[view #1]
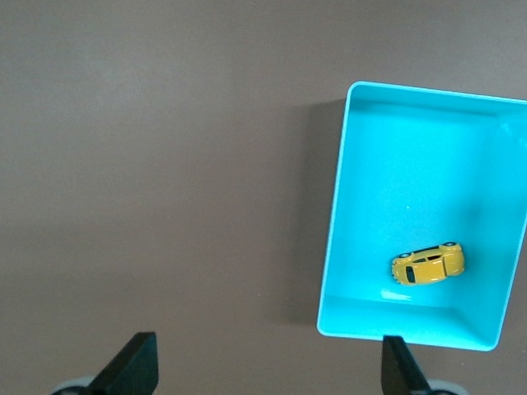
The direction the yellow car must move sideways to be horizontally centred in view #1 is left.
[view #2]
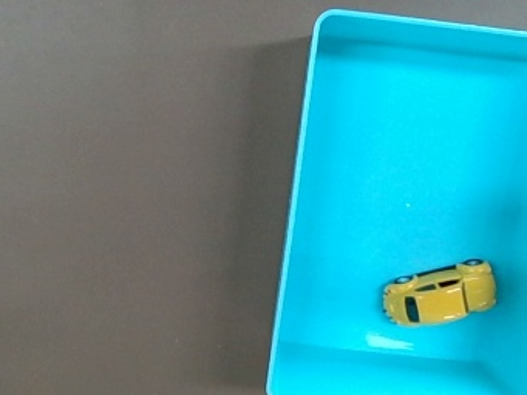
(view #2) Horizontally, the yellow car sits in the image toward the right.
